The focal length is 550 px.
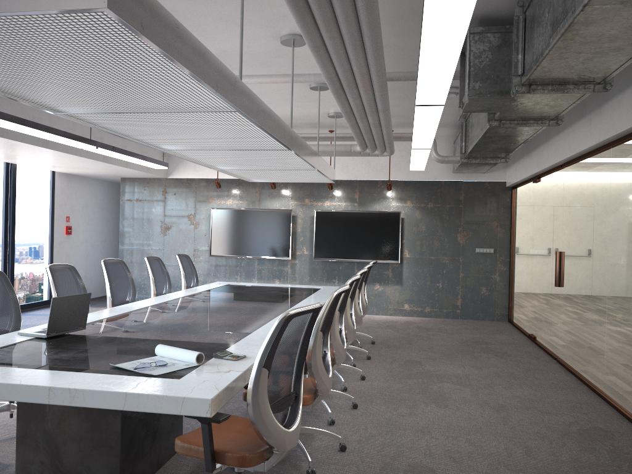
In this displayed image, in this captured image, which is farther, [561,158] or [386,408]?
[561,158]

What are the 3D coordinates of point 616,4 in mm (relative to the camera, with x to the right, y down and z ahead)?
(1485, -1147, 2701)

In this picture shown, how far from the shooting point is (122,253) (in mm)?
11089

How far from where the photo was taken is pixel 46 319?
8906 mm

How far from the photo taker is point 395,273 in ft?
33.5

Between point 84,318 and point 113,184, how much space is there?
9122mm

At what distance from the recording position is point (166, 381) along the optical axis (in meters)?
2.74

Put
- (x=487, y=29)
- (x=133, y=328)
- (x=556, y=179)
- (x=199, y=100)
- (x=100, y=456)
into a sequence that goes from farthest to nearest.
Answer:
(x=556, y=179), (x=487, y=29), (x=133, y=328), (x=199, y=100), (x=100, y=456)

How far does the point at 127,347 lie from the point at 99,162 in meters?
5.83

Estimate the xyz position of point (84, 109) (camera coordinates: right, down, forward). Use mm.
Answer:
(-1578, -870, 3736)

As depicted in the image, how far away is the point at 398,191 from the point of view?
10208mm

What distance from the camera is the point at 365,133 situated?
6939 mm

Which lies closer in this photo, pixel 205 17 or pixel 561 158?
pixel 205 17

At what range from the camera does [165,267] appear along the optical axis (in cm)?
714

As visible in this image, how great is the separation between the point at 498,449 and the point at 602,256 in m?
2.49

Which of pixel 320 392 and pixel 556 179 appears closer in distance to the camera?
pixel 320 392

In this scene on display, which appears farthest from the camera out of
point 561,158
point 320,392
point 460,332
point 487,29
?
point 460,332

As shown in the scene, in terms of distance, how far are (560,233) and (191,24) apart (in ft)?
16.3

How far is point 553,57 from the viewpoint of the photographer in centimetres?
351

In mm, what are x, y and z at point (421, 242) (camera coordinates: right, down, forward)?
(1950, 97, 10142)

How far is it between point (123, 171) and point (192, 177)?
143 cm

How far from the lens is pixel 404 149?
10185 mm

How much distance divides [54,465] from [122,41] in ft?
7.46
